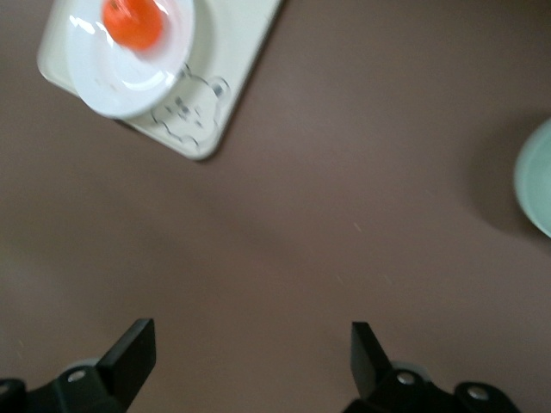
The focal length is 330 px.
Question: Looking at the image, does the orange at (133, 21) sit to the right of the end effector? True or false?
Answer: False

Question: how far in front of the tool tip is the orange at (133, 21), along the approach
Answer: Around 0.296 meters

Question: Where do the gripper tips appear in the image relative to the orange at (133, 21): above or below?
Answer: Below

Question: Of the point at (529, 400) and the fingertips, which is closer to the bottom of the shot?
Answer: The point at (529, 400)

